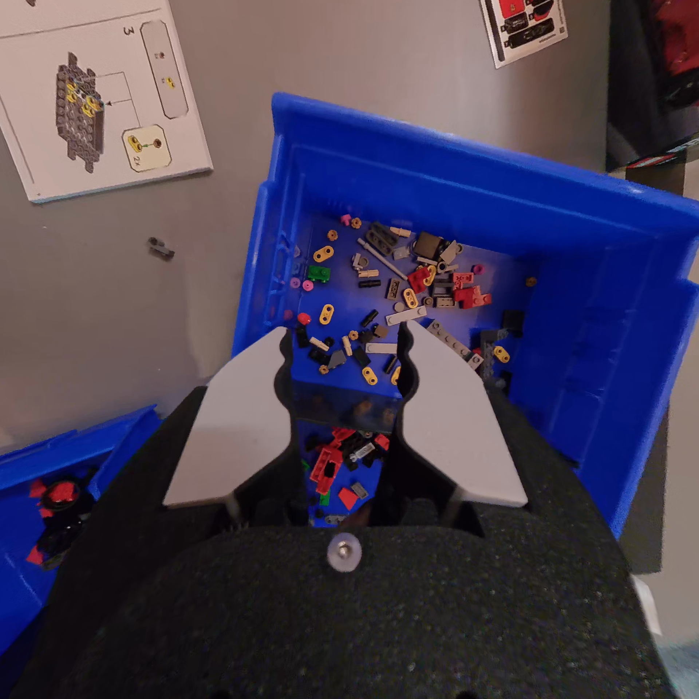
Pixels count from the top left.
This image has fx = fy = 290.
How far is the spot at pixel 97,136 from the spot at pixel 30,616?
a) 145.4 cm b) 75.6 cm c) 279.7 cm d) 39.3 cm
d
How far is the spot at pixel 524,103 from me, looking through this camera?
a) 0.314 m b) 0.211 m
b
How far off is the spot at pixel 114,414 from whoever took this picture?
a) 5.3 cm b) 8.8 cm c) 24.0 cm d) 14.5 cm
c
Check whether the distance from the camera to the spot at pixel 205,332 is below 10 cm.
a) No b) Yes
a
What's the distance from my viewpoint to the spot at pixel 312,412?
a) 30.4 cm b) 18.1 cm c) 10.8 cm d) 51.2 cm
b
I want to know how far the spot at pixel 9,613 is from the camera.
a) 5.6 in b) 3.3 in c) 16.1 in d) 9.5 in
d
